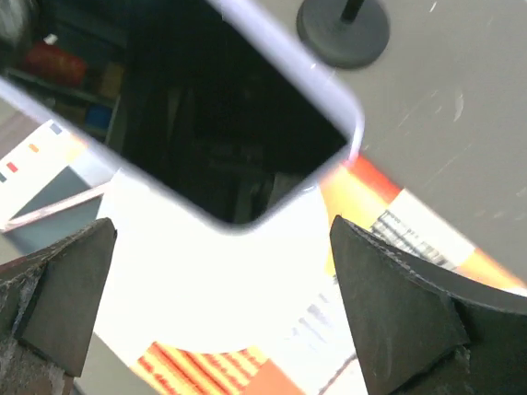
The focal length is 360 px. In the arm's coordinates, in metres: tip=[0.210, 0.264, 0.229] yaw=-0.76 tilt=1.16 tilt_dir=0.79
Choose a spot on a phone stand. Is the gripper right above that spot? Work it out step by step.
Phone stand: pixel (344, 25)
Going straight down, the gripper lands at: (223, 226)
Error right in the image: about 0.145 m
Error up in the image: about 0.263 m
Image right, in the arm's axes = (cos(yaw), sin(yaw)) = (cos(-0.76), sin(-0.76)) = (0.725, -0.689)
Image up, in the arm's axes = (-sin(yaw), cos(yaw)) = (0.689, 0.725)
Move = error right * image right + error up * image up = 0.145 * (0.725, -0.689) + 0.263 * (0.689, 0.725) = (0.286, 0.091) m
New position = tip + move = (0.210, 0.264) + (0.286, 0.091) = (0.496, 0.355) m
Distance to move = sqrt(0.286^2 + 0.091^2) = 0.300 m
Lined up (within 0.02 m)? 0.300 >= 0.02, so no
